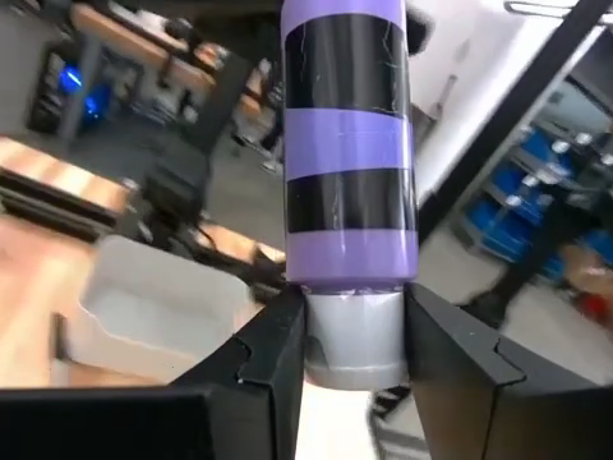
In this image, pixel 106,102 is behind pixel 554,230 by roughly 1.81 meters.
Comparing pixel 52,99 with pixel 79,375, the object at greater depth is pixel 52,99.
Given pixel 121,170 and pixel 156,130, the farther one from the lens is pixel 156,130.
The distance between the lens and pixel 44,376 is 0.42 meters.
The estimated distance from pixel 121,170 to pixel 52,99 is 0.55 meters.
